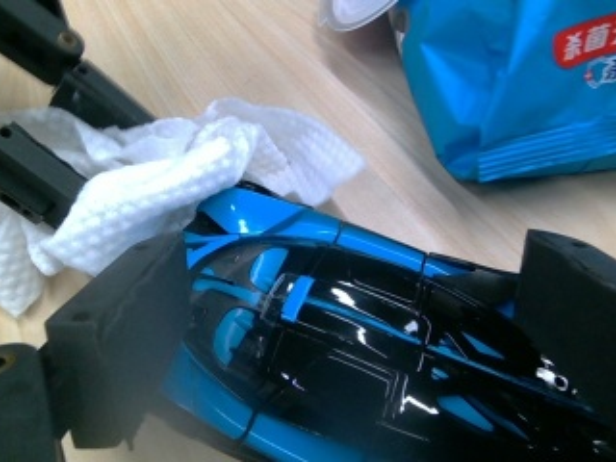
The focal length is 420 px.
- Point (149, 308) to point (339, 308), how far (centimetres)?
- It comes to 3.9 centimetres.
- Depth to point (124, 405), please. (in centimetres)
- Its depth is about 6.3 centimetres.
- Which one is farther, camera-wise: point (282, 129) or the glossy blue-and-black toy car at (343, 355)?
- That's point (282, 129).
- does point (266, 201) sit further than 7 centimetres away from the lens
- Yes.
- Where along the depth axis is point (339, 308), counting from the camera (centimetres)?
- 9.0 centimetres or so.
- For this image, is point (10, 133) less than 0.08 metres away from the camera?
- No.
